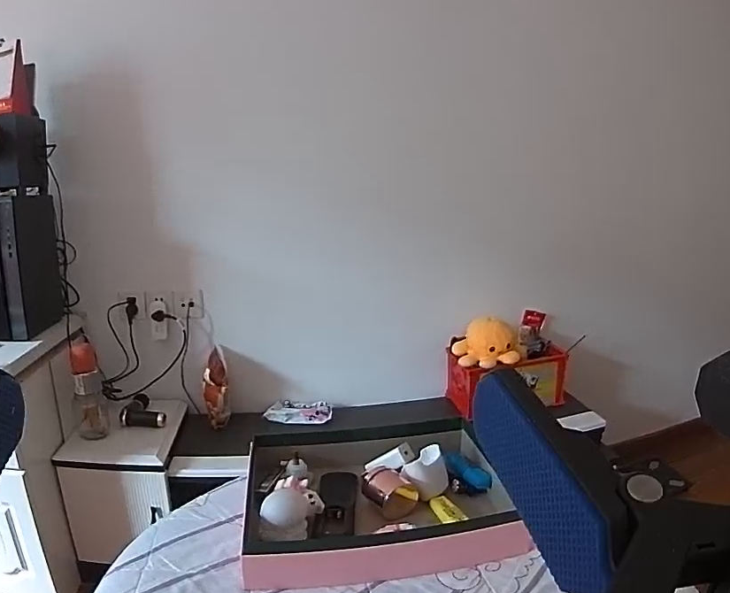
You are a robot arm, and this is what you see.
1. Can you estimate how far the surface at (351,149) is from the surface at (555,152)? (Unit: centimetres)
68cm
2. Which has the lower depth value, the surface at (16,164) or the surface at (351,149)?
the surface at (16,164)
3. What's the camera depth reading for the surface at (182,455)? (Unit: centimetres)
134cm
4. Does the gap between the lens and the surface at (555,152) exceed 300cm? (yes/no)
no
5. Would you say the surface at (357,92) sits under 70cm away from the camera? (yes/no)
no
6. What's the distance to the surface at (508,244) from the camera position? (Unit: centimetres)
168cm
